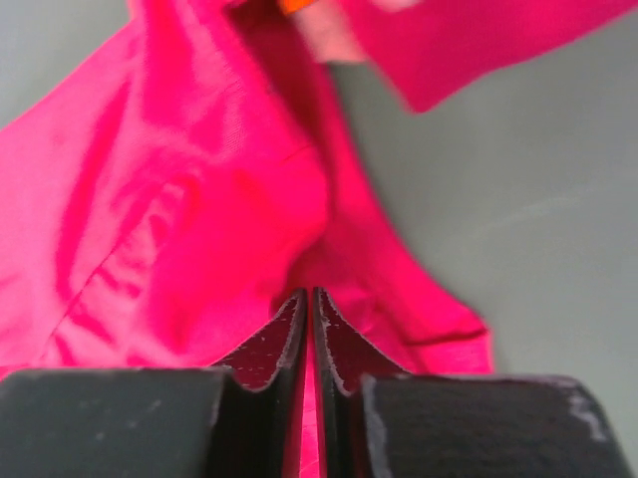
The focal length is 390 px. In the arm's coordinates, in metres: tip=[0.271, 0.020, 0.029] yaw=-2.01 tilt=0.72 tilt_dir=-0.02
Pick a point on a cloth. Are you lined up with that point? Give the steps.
Cloth: pixel (184, 186)
Where the gripper would land if lowered vertically: (316, 288)
Gap right in the image ≈ -0.054 m
Gap up in the image ≈ 0.039 m
Image right, in the arm's axes = (cos(yaw), sin(yaw)) = (cos(-2.01), sin(-2.01)) = (-0.425, -0.905)
Image up, in the arm's axes = (-sin(yaw), cos(yaw)) = (0.905, -0.425)
Move = gap right × image right + gap up × image up = -0.054 × (-0.425, -0.905) + 0.039 × (0.905, -0.425) = (0.058, 0.032) m
New position = tip + move = (0.271, 0.020) + (0.058, 0.032) = (0.329, 0.052) m
Distance to move = √(0.058² + 0.032²) = 0.066 m
Lined up (within 0.02 m)? 0.066 ≥ 0.02, so no
